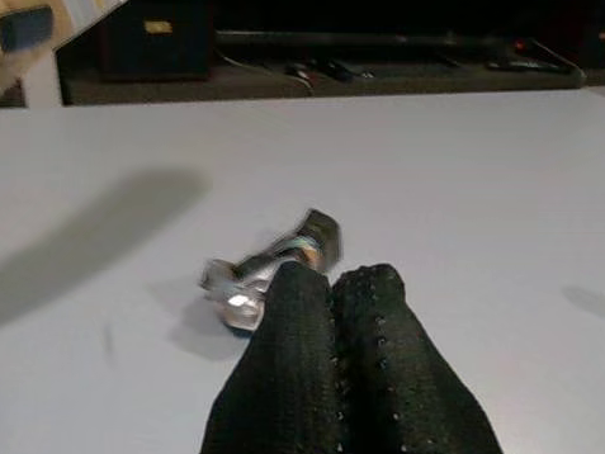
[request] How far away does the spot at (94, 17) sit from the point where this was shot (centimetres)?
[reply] 23.9 centimetres
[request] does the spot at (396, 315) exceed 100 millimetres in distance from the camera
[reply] no
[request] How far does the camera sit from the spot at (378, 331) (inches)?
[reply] 2.9 inches
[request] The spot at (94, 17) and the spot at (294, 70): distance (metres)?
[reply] 0.973 metres
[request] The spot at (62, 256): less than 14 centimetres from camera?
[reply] no
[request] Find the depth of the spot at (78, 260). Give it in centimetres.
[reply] 32.3 centimetres
